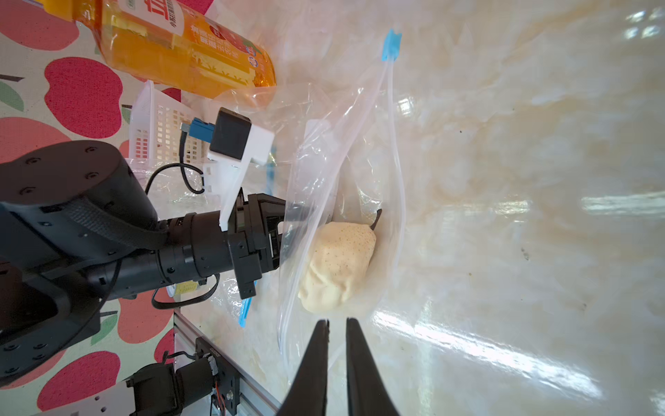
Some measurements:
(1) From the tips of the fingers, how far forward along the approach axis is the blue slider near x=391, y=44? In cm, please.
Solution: 19.1 centimetres
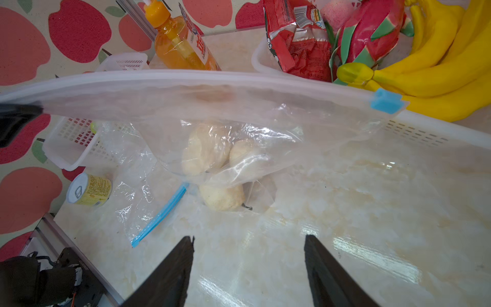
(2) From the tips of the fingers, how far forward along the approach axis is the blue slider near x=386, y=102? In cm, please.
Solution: 3.6 centimetres
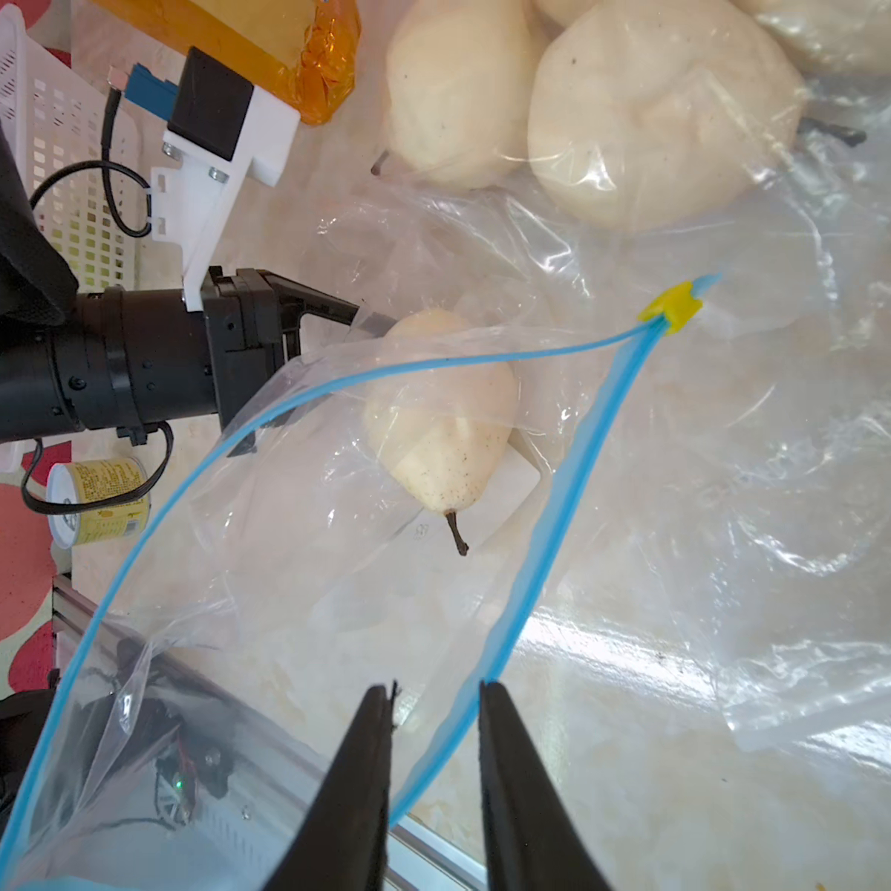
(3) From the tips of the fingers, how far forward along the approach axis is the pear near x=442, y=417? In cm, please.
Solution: 12.7 centimetres
